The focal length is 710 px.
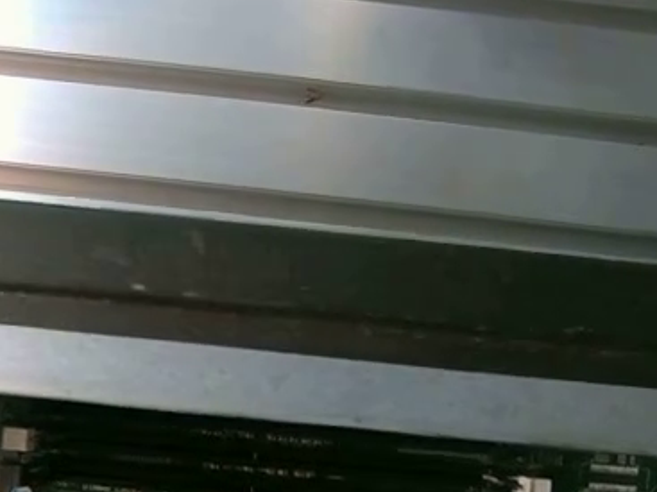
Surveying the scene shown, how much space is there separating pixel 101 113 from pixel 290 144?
6.6 cm

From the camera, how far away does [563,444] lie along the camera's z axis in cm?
7.1

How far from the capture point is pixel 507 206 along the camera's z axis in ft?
0.833

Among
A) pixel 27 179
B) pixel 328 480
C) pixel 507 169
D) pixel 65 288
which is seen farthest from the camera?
pixel 507 169

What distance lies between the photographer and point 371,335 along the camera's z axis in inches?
2.71

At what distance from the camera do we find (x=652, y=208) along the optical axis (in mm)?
259

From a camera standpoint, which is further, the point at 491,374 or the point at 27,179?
the point at 27,179

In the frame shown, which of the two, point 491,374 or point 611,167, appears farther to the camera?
point 611,167

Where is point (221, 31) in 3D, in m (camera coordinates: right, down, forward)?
(-0.038, -0.074, 0.251)

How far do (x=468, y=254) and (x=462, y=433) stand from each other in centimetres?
1.7

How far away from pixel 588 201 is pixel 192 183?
0.444 feet

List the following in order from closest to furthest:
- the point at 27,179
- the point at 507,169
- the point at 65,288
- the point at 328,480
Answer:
the point at 65,288 < the point at 328,480 < the point at 27,179 < the point at 507,169

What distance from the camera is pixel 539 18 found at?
0.266 m

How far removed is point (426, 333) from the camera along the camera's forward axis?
0.227 ft

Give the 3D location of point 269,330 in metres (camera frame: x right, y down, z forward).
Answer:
(-0.006, 0.008, 0.068)

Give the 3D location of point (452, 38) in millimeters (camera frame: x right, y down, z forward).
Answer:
(42, -71, 261)

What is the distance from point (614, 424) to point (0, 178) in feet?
0.710

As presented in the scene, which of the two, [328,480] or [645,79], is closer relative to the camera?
[328,480]

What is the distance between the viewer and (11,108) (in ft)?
0.780

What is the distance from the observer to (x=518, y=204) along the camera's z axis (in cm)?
25.5

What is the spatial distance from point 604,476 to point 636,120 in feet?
0.404

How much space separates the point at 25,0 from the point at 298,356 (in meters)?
0.225

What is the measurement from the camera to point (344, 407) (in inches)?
2.68
